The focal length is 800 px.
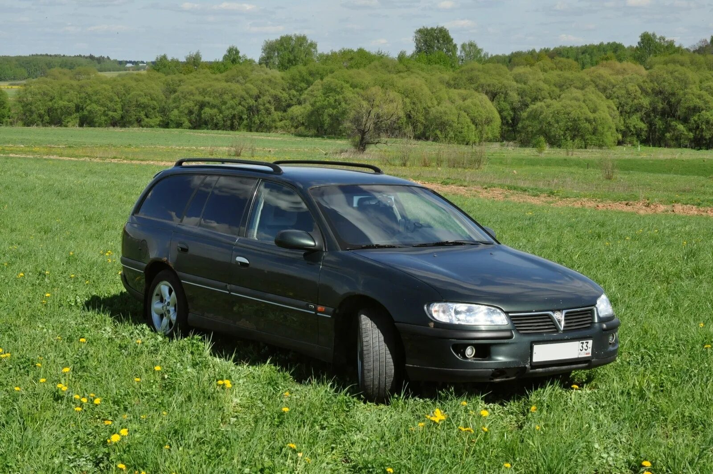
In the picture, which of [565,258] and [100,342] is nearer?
[100,342]

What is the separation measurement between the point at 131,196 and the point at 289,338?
16.1 meters

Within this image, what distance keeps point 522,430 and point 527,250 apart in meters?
7.21

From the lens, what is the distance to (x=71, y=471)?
12.8 feet

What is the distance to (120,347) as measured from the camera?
6.30 m

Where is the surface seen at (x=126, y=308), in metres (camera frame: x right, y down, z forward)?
(-2.37, 0.74, 8.23)

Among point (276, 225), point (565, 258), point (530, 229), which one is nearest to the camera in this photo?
point (276, 225)

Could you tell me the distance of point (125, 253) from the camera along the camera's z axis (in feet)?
25.4

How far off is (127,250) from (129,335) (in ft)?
4.35

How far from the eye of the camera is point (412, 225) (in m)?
6.21

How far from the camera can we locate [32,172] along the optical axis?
28.9m

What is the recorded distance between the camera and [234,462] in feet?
12.8

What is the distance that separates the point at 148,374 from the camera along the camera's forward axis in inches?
214

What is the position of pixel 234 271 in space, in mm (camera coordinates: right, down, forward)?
(-961, 269, 6273)

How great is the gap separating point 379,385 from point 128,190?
738 inches

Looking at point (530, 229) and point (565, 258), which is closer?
point (565, 258)

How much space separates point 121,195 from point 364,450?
703 inches

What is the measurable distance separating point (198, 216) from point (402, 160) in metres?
42.9

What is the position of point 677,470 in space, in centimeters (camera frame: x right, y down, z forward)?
(161, 117, 400)

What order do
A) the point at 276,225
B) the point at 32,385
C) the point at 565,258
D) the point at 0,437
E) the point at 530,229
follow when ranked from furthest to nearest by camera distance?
the point at 530,229 → the point at 565,258 → the point at 276,225 → the point at 32,385 → the point at 0,437

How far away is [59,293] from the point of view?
838 cm

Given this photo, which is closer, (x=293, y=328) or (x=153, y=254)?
(x=293, y=328)

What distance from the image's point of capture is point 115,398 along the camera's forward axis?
16.2 feet
